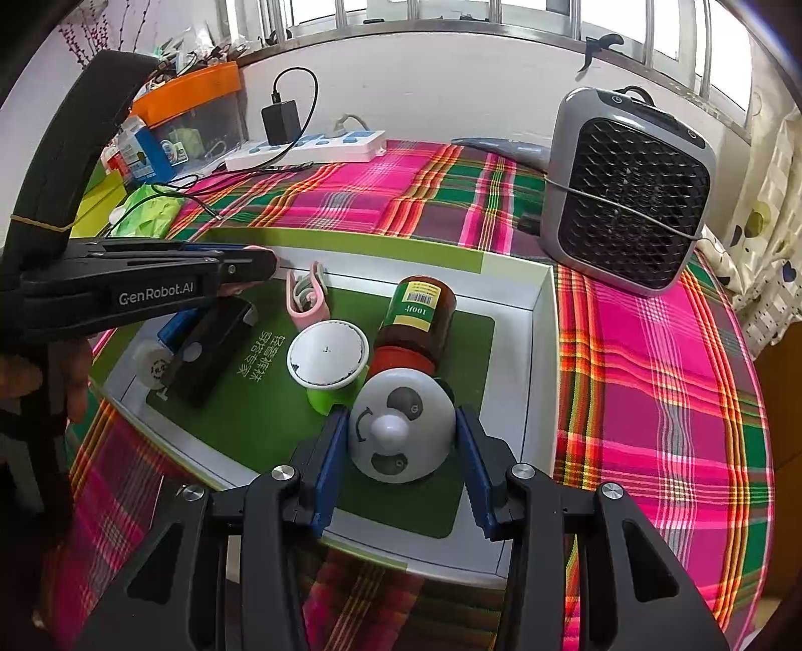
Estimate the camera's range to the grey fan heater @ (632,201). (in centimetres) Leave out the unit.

13.0

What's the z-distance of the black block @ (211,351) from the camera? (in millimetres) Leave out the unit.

136

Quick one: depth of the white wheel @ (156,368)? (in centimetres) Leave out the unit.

13.6

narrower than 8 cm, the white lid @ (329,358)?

yes

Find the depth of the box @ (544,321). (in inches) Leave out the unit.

5.4

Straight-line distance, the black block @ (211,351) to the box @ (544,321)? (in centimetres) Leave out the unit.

16.7

